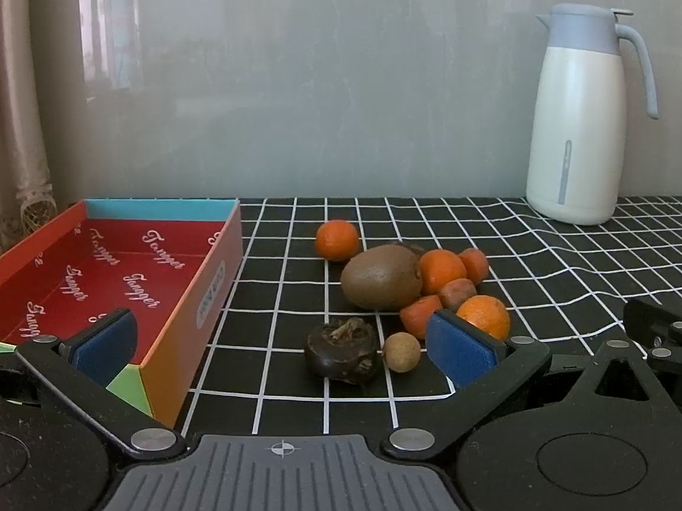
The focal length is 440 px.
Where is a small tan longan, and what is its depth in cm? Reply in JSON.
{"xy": [400, 351], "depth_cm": 25.2}
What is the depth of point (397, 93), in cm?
55.2
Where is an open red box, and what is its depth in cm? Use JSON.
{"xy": [95, 271], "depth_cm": 38.9}
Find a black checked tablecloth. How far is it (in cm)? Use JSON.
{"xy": [577, 259], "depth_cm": 37.2}
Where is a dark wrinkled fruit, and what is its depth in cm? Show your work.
Position in the image: (343, 351)
Endpoints: (305, 358), (380, 348)
Apparent span = √((380 − 305)² + (358 − 348)²) = 76 px
Actual span ≈ 4.5 cm
Depth = focal length × actual span ÷ apparent span = 440 × 4.5 ÷ 76 = 26.1 cm
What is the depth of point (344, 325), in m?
0.26
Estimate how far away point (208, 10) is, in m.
0.54
